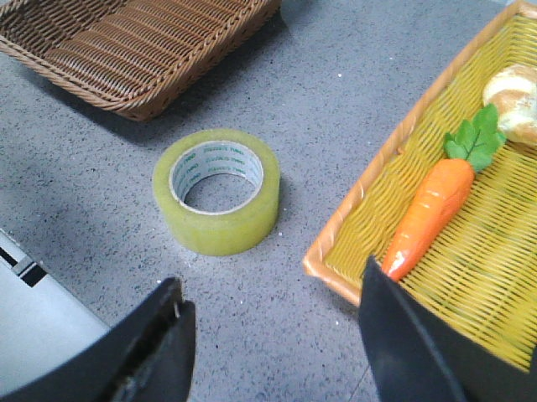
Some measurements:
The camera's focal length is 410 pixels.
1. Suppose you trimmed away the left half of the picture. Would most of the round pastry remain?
yes
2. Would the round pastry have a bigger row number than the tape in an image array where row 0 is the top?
no
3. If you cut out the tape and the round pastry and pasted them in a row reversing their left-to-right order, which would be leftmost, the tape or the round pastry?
the round pastry
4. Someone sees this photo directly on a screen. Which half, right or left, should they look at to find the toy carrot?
right
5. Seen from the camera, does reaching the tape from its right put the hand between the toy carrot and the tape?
yes
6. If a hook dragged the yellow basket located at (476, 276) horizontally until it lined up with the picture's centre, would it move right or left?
left
